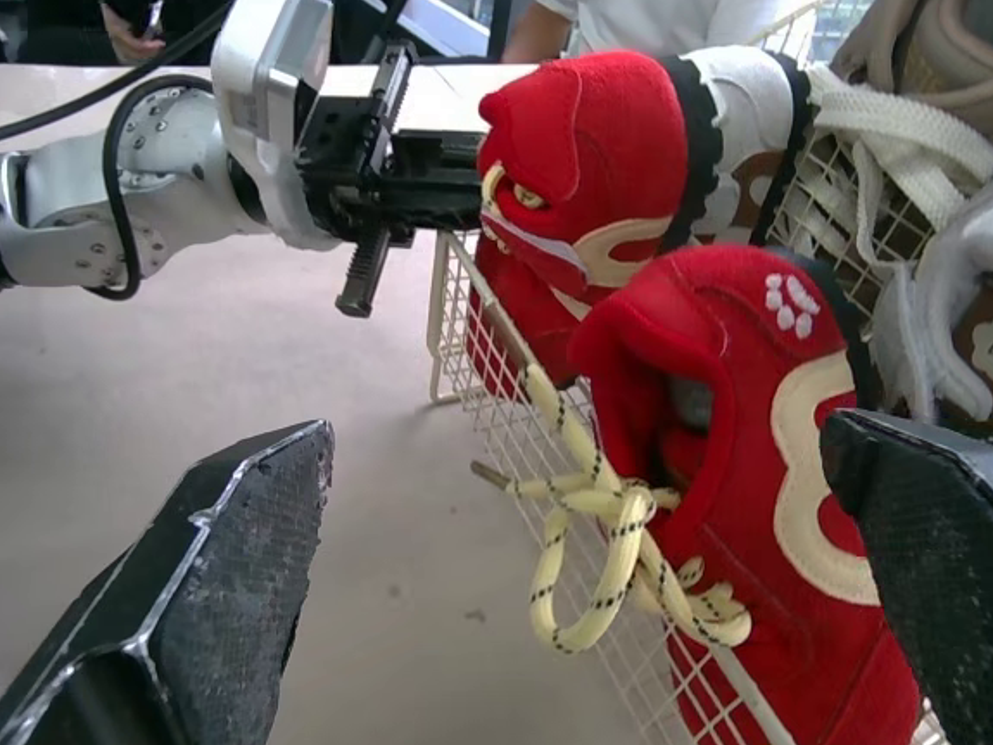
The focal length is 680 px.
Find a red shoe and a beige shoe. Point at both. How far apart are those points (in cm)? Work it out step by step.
Red shoe: at (619, 156), depth ≈ 21.3 cm
Beige shoe: at (964, 35), depth ≈ 21.0 cm
Offset across the image ≈ 11.6 cm
Depth offset = 21.3 - 21.0 = 0.3 cm
Straight-line distance = √(offset across the image² + depth offset²) = √(11.6² + 0.3²) = 11.6 cm
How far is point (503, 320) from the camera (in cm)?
24.6
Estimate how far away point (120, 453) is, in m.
0.304
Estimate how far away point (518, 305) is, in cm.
25.5
